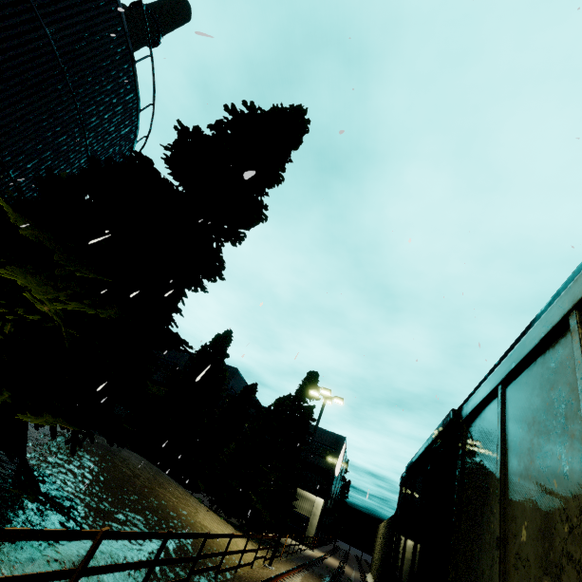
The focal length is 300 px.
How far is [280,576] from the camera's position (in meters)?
14.4

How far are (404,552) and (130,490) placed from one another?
39.0 ft

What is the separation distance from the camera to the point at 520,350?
2.79 meters

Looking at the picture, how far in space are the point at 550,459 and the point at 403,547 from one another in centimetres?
612

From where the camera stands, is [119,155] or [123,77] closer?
[123,77]

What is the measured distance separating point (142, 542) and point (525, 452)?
1074 cm

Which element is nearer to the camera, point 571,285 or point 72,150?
point 571,285

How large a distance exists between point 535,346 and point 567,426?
0.74m

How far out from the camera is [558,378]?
2193mm

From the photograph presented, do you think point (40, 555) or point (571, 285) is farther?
point (40, 555)

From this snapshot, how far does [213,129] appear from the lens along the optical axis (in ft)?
39.3

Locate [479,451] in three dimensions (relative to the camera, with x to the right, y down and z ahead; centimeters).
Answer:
(214, 182, 341)

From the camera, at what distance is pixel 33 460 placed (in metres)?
9.49

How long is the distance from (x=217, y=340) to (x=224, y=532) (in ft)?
61.4

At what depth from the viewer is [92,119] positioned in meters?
11.4

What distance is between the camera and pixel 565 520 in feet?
5.80

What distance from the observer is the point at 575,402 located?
1936 mm

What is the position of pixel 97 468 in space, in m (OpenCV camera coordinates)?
(-8.29, 7.60, 12.94)

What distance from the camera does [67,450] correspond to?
41.7ft

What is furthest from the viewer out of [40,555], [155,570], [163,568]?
[163,568]

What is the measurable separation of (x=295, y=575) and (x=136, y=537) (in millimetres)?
15597

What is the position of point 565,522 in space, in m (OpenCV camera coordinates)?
(1.62, 1.37, 1.77)

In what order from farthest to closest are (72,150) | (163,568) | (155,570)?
1. (72,150)
2. (163,568)
3. (155,570)
